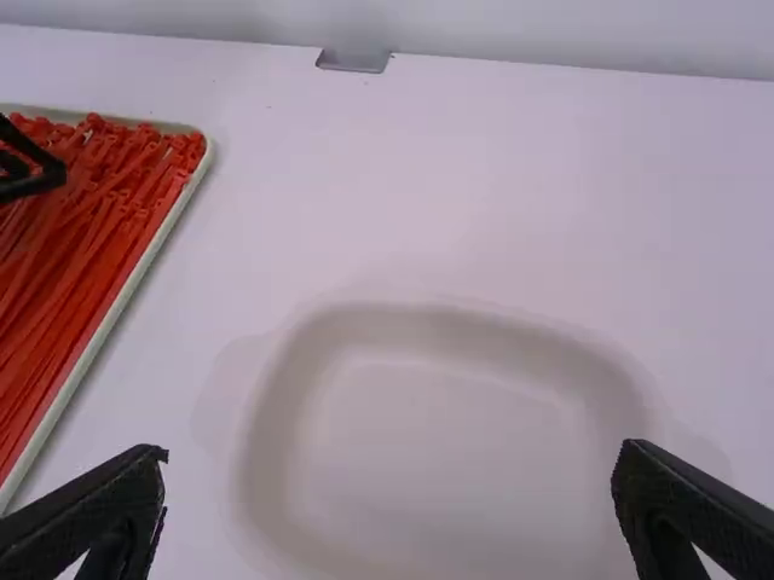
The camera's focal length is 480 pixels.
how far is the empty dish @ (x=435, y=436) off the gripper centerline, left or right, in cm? right: 2.4 centimeters
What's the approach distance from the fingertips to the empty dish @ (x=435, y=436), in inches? 4.9 inches
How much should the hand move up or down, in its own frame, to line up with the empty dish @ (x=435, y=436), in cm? down: 10.4 centimeters
